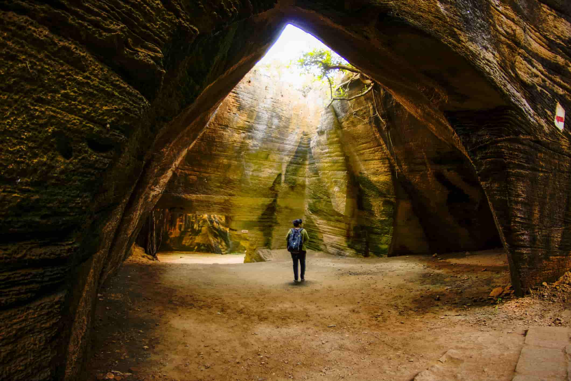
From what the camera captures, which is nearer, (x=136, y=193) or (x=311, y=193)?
(x=136, y=193)

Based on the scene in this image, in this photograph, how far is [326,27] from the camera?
423cm

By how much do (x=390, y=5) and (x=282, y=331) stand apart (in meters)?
4.32

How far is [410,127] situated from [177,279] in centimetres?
727

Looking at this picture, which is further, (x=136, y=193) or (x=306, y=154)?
(x=306, y=154)

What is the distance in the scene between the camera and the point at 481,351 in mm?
3049

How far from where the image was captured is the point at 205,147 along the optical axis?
10.9 meters

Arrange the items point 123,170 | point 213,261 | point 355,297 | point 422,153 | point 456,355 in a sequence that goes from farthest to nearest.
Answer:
point 213,261 → point 422,153 → point 355,297 → point 456,355 → point 123,170

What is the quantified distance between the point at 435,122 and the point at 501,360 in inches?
162

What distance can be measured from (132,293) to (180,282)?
4.73ft

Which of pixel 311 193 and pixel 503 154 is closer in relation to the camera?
pixel 503 154

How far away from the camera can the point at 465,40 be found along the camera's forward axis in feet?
12.3

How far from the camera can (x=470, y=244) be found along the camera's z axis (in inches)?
351

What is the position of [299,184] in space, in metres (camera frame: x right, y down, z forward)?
(0.63, -0.25, 13.22)

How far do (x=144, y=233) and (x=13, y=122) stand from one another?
11.6 m

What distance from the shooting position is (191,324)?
4.24 metres

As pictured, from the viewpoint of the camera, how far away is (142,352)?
323 cm

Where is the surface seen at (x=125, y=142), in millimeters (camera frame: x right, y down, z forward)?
(-943, -285, 1743)

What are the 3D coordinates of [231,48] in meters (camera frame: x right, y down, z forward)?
(-0.63, -1.66, 3.48)

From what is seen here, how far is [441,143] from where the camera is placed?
789 centimetres

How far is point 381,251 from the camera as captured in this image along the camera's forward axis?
33.2 feet

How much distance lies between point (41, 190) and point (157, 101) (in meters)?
1.20

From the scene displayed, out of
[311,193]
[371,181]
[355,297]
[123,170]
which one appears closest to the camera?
[123,170]
